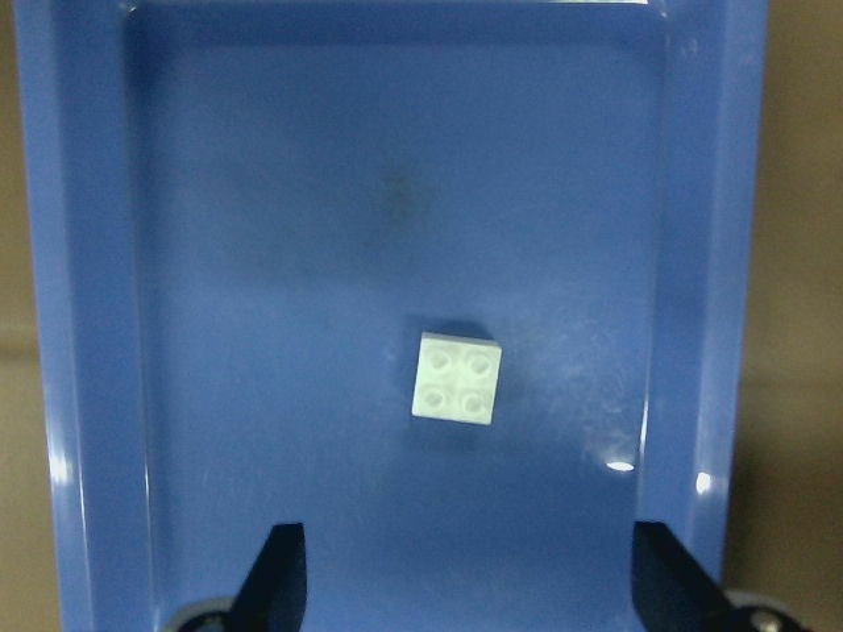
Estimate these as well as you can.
Input: Checking: how far is the white block at (457, 369) from the blue tray at (279, 190)?
1. 0.323 meters
2. 0.106 meters
3. 0.185 meters
Output: 2
Input: the white block, width
1. 0.013 meters
2. 0.021 meters
3. 0.009 meters
4. 0.033 meters
Output: 4
